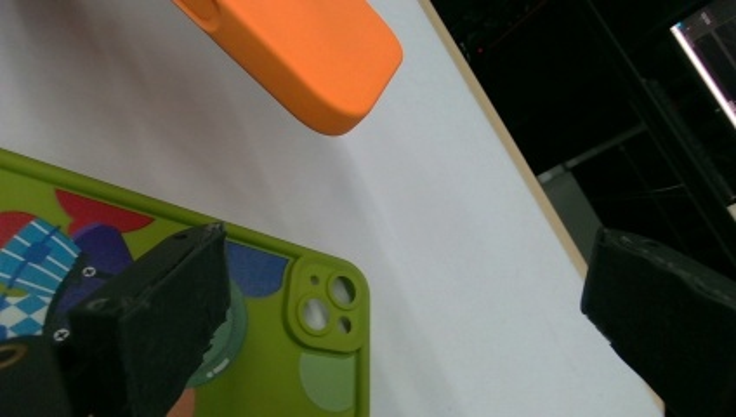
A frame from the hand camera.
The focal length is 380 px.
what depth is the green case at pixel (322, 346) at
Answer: 5.7 in
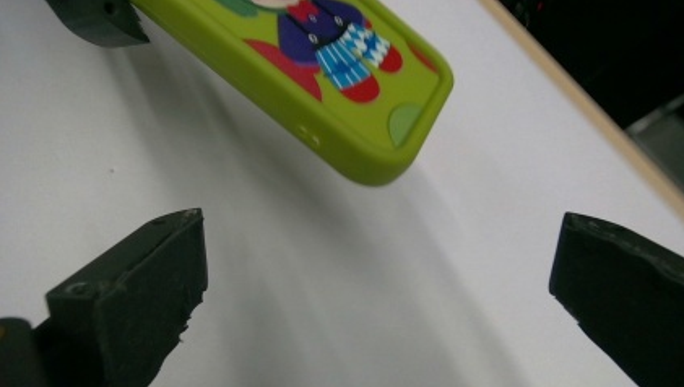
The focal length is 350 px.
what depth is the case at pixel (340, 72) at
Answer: 4.4 in
